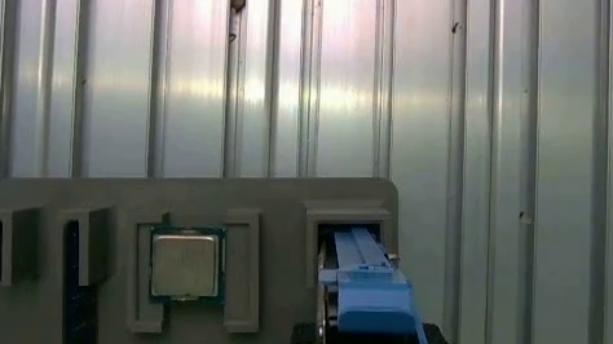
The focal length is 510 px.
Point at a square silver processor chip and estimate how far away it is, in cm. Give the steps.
Location: (185, 258)
Endpoints: (151, 266), (219, 266)
Apparent size = 219 - 151 = 68 px
True size: about 3.3 cm
Distance from the camera = focal length * true size / apparent size = 510 * 3.3 / 68 = 24.8 cm
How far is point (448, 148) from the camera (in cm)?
27.7
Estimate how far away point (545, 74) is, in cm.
28.0
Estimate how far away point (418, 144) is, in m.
0.276
